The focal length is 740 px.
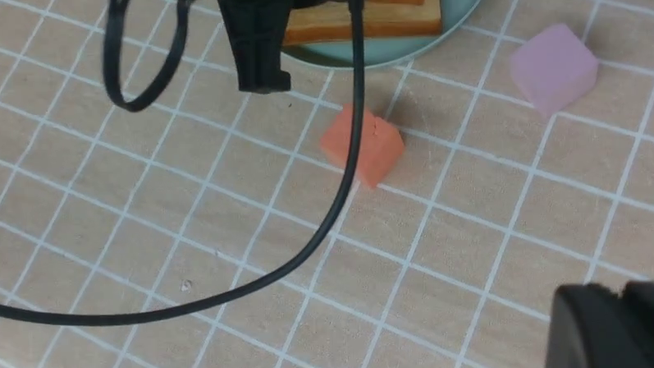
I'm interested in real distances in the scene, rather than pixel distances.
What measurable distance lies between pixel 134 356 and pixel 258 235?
108 millimetres

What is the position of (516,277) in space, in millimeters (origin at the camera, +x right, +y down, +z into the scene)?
(108, 53, 428)

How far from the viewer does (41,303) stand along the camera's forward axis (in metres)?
0.497

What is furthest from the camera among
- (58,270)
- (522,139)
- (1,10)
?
(1,10)

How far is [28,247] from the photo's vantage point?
51.3cm

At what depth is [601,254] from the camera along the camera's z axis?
0.420 metres

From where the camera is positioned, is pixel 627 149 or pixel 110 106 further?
pixel 110 106

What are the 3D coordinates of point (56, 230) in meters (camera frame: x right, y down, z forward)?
(-0.187, 0.032, 0.512)

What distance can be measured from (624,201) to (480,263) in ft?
0.287

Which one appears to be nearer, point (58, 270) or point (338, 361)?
point (338, 361)

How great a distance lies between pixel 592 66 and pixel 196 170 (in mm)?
256

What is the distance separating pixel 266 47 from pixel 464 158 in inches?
6.16

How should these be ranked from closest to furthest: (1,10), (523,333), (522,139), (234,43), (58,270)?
(234,43), (523,333), (522,139), (58,270), (1,10)

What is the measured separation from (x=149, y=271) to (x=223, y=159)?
0.087m

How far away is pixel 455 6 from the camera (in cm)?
48.5

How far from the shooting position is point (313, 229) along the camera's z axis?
46.6 centimetres

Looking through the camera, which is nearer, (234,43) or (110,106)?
(234,43)

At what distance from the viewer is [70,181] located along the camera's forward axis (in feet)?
1.711

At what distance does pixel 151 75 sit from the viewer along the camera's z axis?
0.534 meters

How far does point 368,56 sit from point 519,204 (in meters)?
0.136

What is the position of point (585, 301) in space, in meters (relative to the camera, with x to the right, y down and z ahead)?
(0.035, 0.016, 0.103)

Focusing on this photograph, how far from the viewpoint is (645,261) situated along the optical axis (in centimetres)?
41.4

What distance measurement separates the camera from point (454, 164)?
45.8cm
